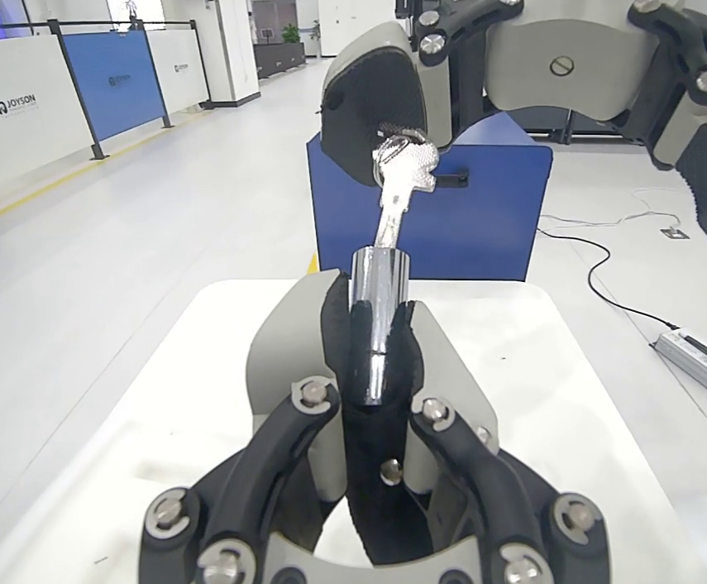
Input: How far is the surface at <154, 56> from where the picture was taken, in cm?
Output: 459.5 cm
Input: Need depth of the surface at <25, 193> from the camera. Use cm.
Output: 320.4 cm
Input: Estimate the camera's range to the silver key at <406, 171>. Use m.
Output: 0.151 m
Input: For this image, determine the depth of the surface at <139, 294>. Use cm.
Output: 184.1 cm
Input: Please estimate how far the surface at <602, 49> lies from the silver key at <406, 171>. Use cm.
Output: 7.9 cm
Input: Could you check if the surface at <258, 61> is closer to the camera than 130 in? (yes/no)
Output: No
